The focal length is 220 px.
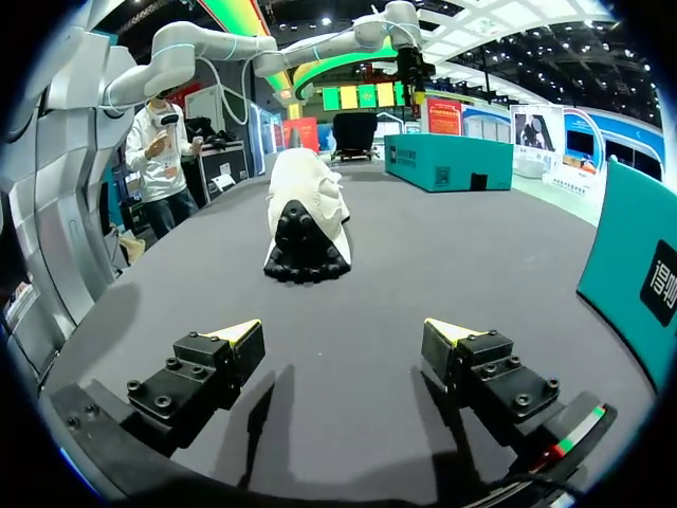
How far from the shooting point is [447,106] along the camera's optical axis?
19.338 feet

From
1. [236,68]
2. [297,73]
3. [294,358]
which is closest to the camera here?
[294,358]

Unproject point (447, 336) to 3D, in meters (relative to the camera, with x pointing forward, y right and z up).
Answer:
(0.084, 0.045, -0.040)

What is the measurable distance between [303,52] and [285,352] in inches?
32.74

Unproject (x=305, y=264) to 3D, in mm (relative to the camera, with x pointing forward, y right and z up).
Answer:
(207, -36, -19)

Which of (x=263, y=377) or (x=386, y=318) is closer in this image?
(x=263, y=377)

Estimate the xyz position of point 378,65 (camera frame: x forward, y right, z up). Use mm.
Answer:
(5781, 1185, 6043)

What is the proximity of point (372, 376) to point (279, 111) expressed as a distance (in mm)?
7778

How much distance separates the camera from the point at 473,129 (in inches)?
235.76

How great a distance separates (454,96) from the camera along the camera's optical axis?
19.008 feet

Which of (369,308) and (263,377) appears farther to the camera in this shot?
(369,308)

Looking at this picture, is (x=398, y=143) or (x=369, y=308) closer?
(x=369, y=308)

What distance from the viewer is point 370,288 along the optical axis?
198 mm

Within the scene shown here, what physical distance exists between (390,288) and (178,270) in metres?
0.276

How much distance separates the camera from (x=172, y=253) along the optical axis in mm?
300

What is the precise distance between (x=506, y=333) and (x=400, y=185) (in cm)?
49.9

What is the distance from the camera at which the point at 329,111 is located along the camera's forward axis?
6326mm

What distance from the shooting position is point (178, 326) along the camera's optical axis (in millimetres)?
154

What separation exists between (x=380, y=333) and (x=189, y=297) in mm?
196

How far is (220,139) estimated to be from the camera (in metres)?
1.920

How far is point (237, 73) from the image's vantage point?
13.529 feet

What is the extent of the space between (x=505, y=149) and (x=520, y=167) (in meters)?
6.204

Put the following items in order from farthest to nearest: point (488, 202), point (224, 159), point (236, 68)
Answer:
point (236, 68)
point (224, 159)
point (488, 202)
